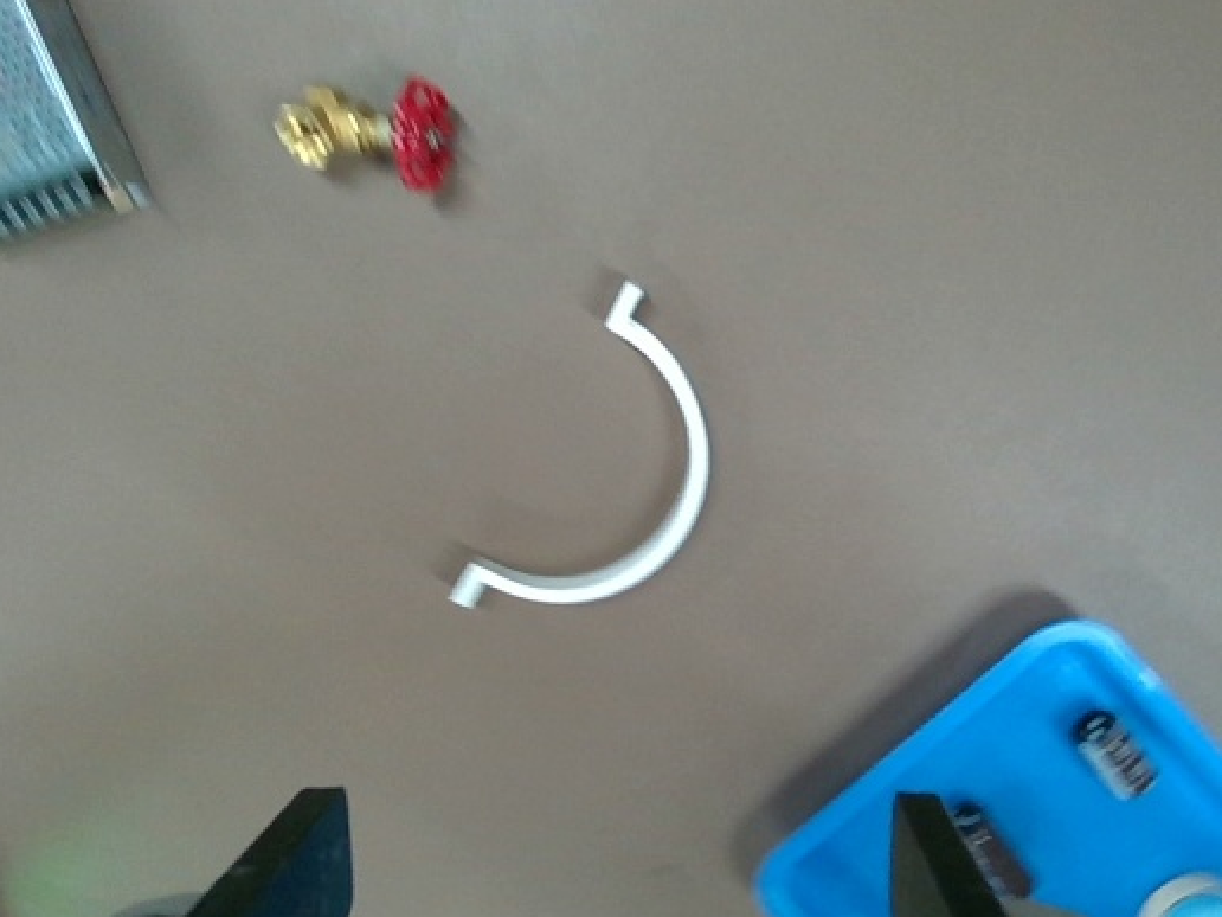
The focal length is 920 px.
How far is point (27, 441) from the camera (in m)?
0.499
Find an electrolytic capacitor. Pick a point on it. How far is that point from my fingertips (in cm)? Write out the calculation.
Where the fingertips would meet: pixel (620, 840), depth ≈ 16.4 cm
Electrolytic capacitor: pixel (1104, 742), depth ≈ 53.4 cm
Forward = object depth − fingertip depth = 53.4 − 16.4 = 37.0 cm
Right of the fingertips ≈ 26.0 cm
Down from the fingertips ≈ 8.4 cm
Total distance = √(forward² + right² + down²) = √(37.0² + 26.0² + 8.4²) = 46.0 cm
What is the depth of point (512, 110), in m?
0.465
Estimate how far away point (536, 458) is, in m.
0.510
